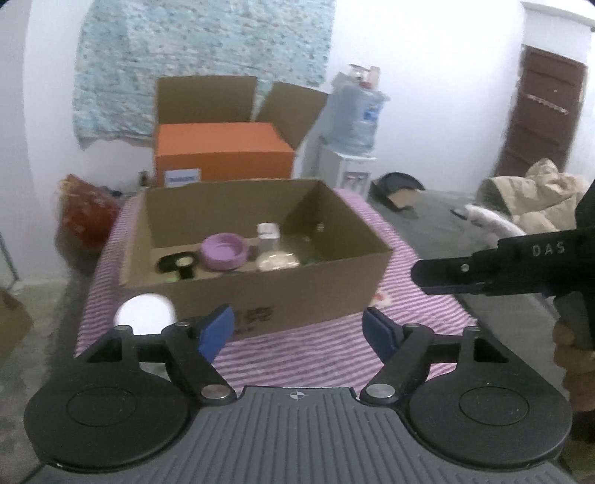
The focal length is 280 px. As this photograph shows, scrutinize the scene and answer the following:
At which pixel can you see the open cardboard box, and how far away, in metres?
[260, 298], 0.288 metres

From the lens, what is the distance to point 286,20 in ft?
3.667

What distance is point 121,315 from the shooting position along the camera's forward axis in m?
0.197

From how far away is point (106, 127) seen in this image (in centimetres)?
110.1

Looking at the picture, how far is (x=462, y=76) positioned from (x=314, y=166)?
1.526 meters

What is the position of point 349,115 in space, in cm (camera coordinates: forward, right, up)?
(143.4, 28.7, 72.5)

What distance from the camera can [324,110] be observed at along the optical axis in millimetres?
1535

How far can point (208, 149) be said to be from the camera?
733 millimetres

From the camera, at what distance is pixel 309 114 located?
0.819 m

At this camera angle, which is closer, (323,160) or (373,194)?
(323,160)

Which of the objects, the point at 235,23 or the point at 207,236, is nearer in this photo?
the point at 207,236

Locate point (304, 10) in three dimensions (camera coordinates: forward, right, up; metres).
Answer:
(1.105, 0.033, 1.260)

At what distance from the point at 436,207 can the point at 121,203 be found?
218.3 cm

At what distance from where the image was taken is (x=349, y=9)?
1178 millimetres

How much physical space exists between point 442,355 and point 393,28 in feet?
6.489

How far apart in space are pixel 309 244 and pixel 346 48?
4.743 ft

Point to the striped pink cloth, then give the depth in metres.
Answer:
[316, 361], 0.314 metres

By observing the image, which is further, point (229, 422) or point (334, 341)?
point (334, 341)

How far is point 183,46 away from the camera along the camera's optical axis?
102.6 centimetres
